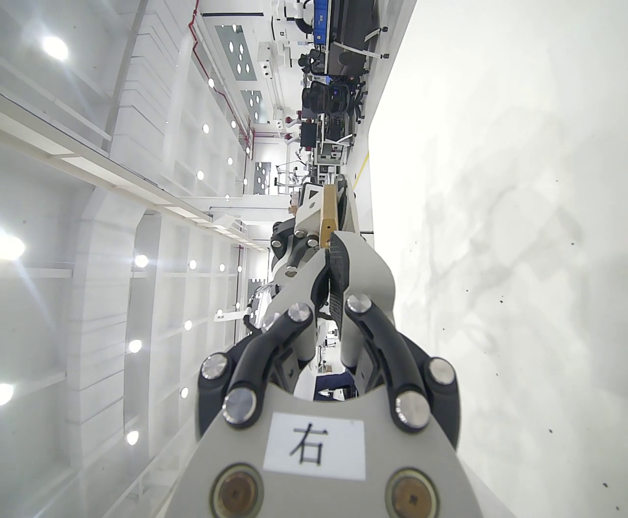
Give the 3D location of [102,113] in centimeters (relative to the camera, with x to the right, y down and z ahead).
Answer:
(-332.7, -205.3, 332.6)

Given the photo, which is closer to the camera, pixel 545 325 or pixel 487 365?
pixel 545 325

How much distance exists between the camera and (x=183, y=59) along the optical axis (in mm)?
4379

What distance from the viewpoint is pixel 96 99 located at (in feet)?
10.53

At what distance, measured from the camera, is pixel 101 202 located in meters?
3.18

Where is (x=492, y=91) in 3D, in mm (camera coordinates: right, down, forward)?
(148, -131, 191)

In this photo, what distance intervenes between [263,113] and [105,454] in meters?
7.95

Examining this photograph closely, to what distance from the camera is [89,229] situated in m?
3.06

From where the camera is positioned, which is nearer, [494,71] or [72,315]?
[494,71]

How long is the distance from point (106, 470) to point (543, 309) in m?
5.52

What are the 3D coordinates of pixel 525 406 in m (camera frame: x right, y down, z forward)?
(0.155, 0.120, 0.163)

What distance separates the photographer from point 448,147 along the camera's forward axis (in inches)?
10.32

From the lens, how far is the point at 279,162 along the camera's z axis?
6657 millimetres

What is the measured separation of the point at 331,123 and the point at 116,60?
3901mm

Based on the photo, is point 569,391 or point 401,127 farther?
point 401,127

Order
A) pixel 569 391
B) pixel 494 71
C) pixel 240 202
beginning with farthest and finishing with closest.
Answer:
pixel 240 202
pixel 494 71
pixel 569 391

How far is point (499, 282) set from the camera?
0.631 feet

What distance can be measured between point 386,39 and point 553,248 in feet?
12.15

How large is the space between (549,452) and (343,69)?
4645mm

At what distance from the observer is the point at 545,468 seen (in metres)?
0.14

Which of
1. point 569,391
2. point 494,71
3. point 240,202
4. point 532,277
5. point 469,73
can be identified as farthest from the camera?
point 240,202

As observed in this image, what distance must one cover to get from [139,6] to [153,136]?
2224mm

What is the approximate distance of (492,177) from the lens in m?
0.20
